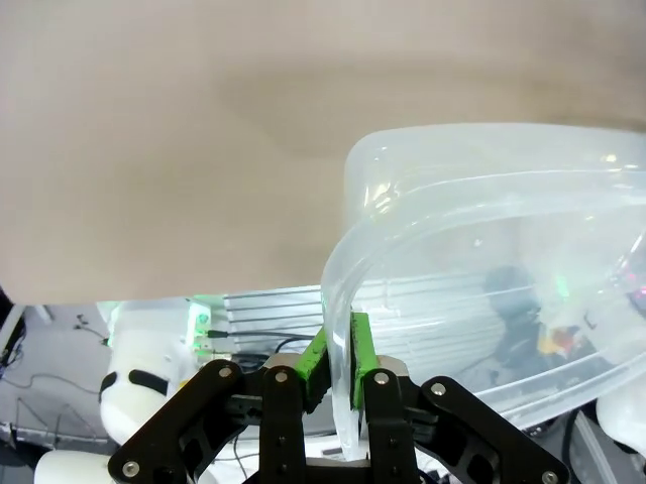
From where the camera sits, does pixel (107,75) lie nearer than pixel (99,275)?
yep

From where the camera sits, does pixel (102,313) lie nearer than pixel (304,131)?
nope

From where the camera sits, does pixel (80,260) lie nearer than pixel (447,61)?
nope

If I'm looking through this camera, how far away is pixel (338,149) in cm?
~32.8 cm

